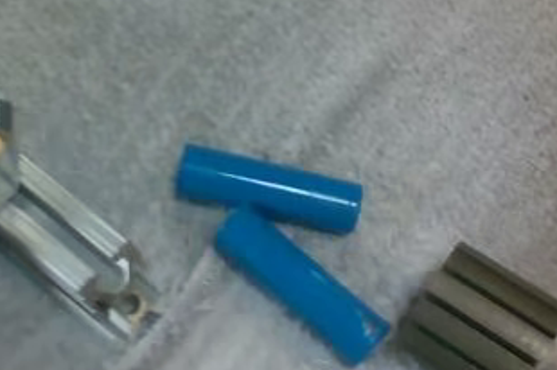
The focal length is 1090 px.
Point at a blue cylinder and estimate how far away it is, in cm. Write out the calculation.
Pixel: (250, 241)
Edges: (227, 220), (373, 348)
Span in pixels = sqrt((373 - 227)^2 + (348 - 220)^2) = 194 px
True span ≈ 6.4 cm
Depth = focal length * true span / span in pixels = 1090 * 6.4 / 194 = 36.0 cm
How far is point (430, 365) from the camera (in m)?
0.361
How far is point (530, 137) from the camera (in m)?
0.411
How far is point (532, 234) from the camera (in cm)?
39.0
